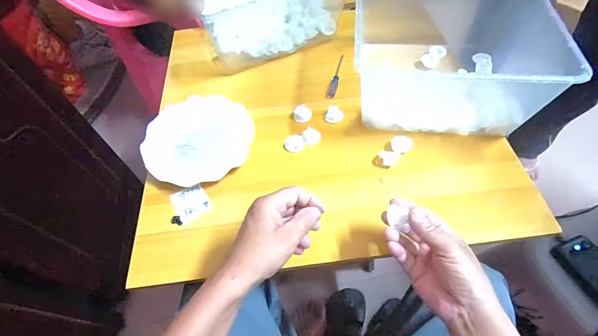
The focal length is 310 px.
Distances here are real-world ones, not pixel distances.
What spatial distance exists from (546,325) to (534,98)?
457 millimetres

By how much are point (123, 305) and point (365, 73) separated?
83.0cm

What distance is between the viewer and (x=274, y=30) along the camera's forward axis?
681mm

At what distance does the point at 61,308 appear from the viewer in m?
0.681

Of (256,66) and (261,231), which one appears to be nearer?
(261,231)

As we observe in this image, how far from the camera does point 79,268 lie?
0.715m

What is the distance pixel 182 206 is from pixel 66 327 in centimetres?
46.5

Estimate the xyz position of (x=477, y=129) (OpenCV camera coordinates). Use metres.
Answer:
(0.297, -0.064, 0.522)

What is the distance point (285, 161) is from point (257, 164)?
0.149 ft

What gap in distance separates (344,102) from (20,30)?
1.114m

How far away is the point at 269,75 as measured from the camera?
0.638 meters

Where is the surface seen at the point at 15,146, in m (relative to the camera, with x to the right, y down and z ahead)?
(-0.512, -0.039, 0.569)

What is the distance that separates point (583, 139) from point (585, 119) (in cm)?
7.2

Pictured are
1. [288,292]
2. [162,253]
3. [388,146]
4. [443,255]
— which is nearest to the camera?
[443,255]

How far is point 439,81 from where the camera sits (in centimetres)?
58.2

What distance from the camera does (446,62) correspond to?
61.8 cm

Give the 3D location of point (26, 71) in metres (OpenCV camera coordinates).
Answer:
(-0.540, -0.190, 0.623)

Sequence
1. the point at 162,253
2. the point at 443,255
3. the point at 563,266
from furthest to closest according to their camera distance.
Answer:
the point at 563,266 > the point at 162,253 > the point at 443,255

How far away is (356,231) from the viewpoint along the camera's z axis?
1.486ft

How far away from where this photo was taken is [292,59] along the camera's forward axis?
657mm

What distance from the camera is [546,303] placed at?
0.616 m

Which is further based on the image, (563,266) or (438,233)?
(563,266)
